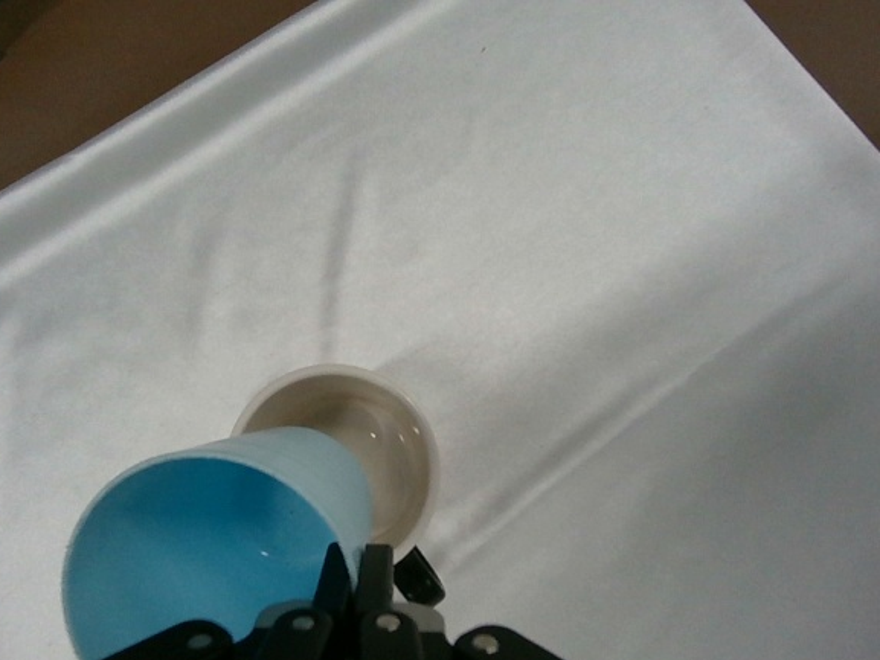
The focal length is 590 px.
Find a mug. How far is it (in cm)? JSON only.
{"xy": [380, 435], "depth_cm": 34.2}
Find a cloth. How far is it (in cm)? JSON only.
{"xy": [589, 229], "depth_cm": 36.7}
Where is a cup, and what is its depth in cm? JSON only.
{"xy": [194, 540], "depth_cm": 19.5}
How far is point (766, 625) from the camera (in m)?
0.330
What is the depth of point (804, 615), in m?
0.331
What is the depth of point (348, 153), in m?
0.373
